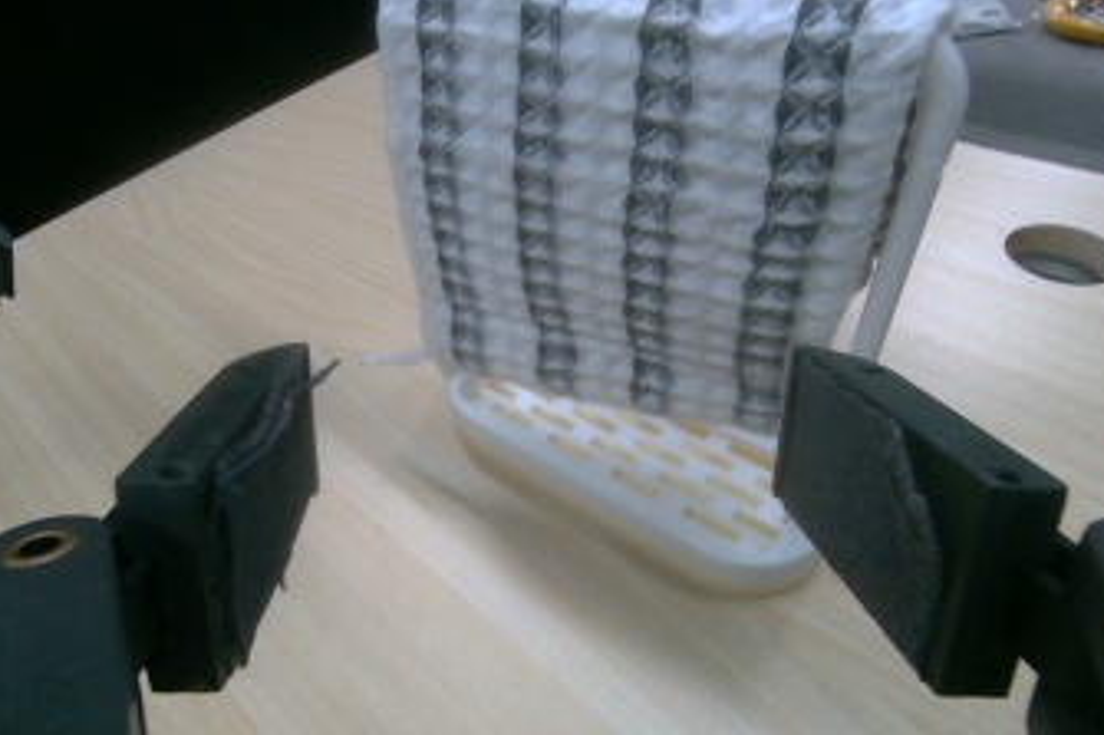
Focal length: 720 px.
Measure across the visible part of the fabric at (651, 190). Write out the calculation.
Physical size: about 13.9 cm
Opposite edges: (393, 171), (886, 209)
Size in pixels = sqrt((886 - 393)^2 + (209 - 171)^2) = 494 px
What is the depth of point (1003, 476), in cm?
6.7
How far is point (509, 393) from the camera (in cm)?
32.8
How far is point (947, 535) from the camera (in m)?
0.07
